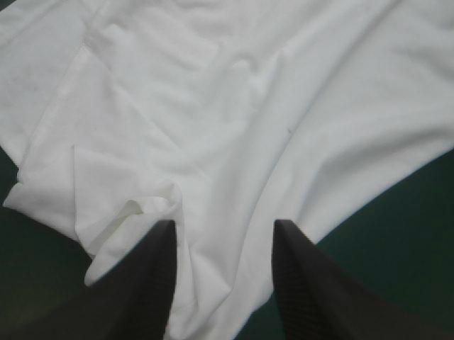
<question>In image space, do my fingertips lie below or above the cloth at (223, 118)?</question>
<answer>Below</answer>
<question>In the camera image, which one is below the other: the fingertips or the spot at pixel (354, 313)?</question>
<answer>The spot at pixel (354, 313)</answer>
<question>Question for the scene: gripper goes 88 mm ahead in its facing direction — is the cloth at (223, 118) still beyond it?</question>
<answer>Yep</answer>
